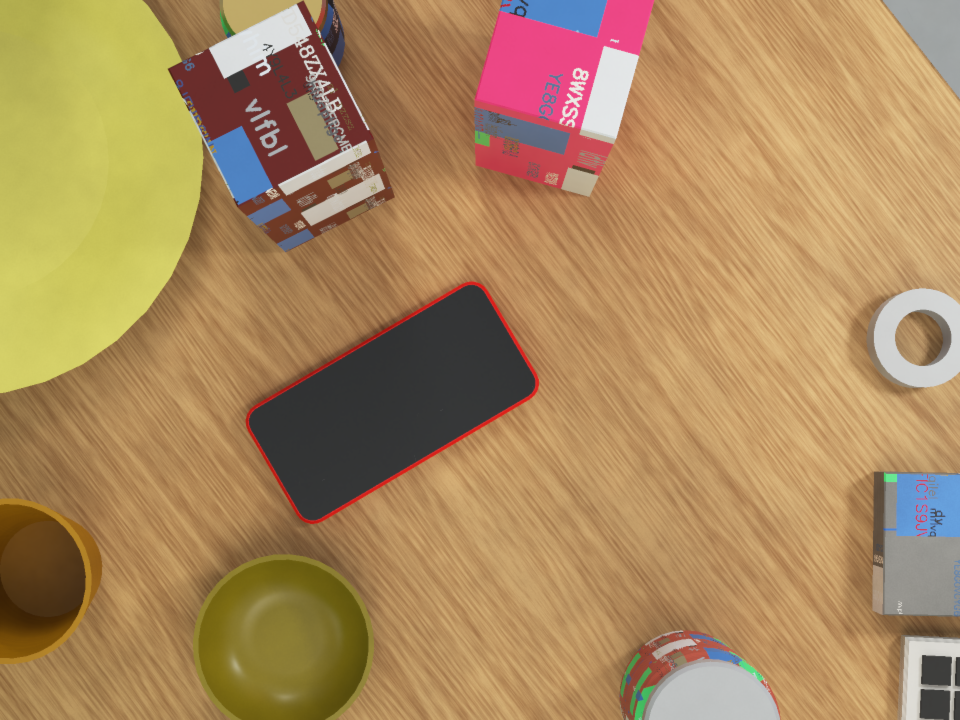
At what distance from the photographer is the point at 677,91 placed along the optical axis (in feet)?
3.375

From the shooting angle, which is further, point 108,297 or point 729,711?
point 108,297

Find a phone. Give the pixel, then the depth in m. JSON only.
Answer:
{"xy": [392, 402], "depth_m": 1.013}

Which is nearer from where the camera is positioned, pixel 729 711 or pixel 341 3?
pixel 729 711

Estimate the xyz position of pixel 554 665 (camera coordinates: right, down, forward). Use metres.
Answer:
(0.042, 0.174, 1.015)

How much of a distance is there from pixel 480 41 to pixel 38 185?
0.267 m

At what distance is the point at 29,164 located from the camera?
1023 millimetres

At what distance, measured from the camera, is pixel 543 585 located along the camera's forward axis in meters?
1.017

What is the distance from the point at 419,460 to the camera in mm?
1012

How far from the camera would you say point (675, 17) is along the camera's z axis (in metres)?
1.030

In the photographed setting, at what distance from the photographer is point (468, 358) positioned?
101.4 cm

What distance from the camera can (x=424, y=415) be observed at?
1.013 metres

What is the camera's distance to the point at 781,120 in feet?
3.372

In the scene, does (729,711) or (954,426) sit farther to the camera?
(954,426)

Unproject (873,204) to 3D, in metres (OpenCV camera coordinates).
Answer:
(0.227, -0.090, 1.026)

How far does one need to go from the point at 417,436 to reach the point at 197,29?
0.878 ft

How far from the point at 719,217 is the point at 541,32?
0.239m

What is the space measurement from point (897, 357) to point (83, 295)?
0.462 m
